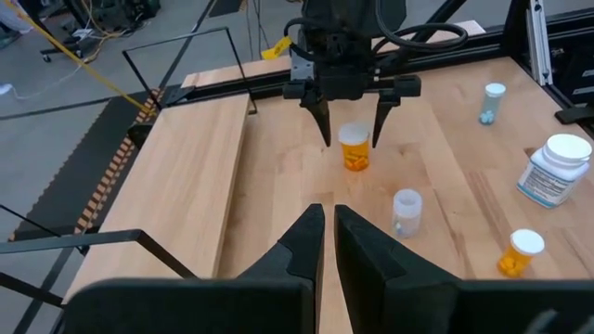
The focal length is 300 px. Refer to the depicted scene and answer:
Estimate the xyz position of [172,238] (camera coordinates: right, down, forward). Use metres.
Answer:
(-0.169, 0.091, 0.398)

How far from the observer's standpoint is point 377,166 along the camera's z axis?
0.468 metres

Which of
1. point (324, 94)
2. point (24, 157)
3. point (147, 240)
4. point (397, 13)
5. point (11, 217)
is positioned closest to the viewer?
point (147, 240)

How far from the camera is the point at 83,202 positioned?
72.56 inches

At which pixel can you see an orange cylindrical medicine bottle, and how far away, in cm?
[355, 149], 43.4 cm

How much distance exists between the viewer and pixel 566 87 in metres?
0.624

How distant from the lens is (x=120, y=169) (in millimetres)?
2004

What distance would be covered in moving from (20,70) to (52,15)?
121.2 cm

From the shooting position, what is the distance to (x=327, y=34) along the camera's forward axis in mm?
361

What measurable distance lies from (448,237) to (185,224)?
343 millimetres

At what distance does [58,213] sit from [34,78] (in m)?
2.883

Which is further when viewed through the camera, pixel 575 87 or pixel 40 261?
pixel 40 261

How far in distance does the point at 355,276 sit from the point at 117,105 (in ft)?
10.208

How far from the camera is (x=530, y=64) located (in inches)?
21.68

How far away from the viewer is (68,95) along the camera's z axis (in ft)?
10.185

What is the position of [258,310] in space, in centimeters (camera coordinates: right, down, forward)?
(-0.5, 1.7, 3.6)

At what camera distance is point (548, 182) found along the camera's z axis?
0.345 meters

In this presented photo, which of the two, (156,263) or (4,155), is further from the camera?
(4,155)
